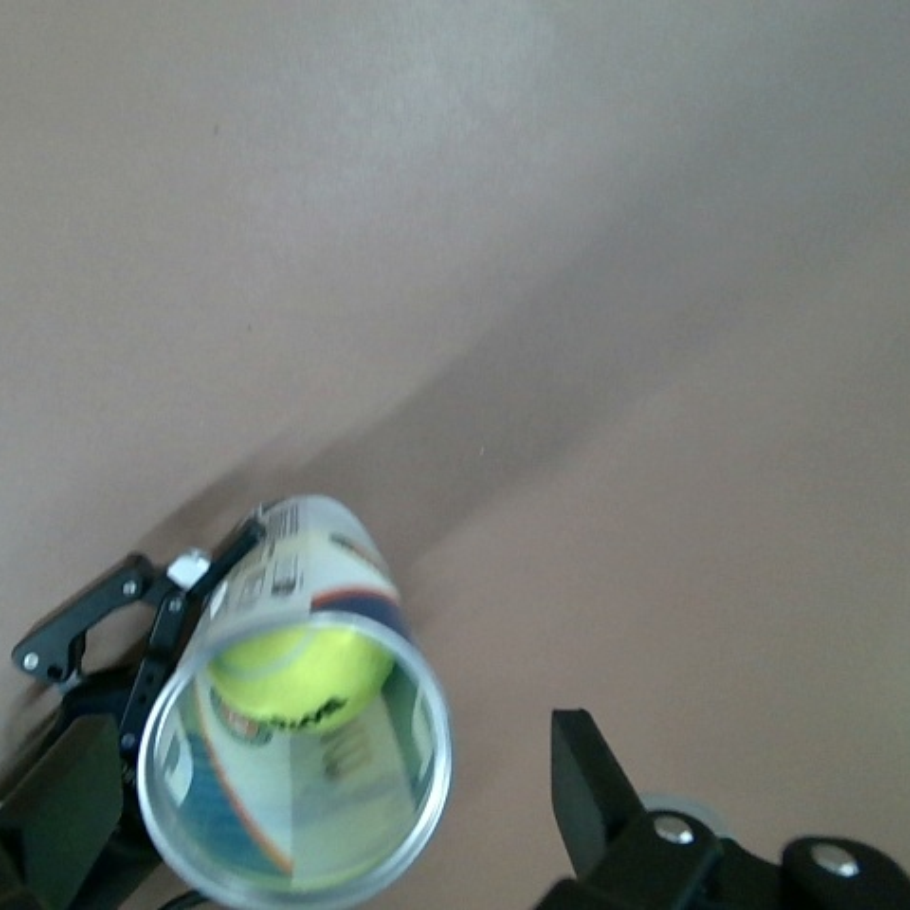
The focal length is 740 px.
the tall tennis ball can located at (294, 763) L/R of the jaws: Left.
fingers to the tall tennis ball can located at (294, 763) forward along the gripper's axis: 35 millimetres.
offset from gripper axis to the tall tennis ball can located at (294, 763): Left 14 millimetres, then down 28 millimetres.
